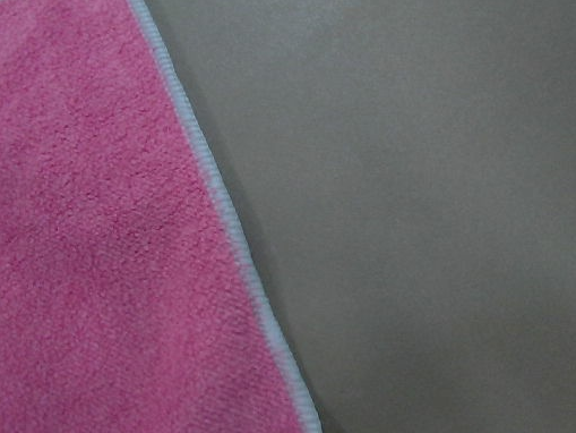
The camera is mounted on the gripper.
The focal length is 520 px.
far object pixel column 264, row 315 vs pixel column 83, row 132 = pixel column 83, row 132
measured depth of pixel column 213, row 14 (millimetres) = 206
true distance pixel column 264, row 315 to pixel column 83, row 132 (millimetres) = 102
